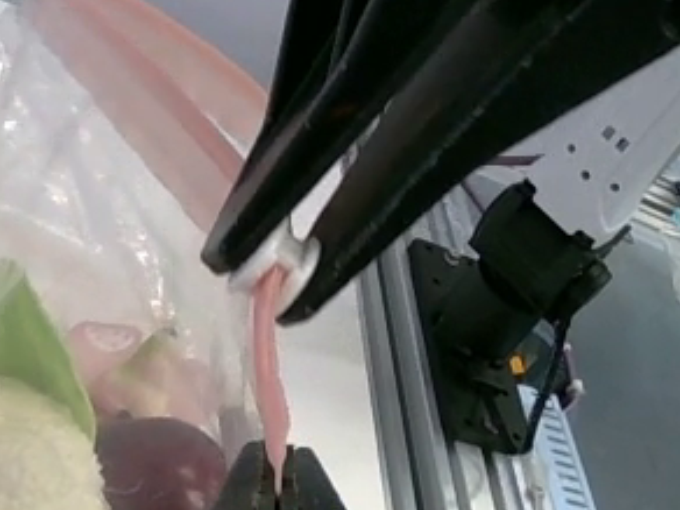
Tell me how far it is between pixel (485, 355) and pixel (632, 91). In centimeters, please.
21.7 cm.
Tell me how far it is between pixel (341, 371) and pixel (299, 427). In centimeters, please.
6.8 cm.
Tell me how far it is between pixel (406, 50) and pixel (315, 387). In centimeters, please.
45.1 cm.
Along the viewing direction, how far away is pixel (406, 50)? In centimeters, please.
13.8 cm.
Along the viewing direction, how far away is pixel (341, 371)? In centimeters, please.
59.8 cm.
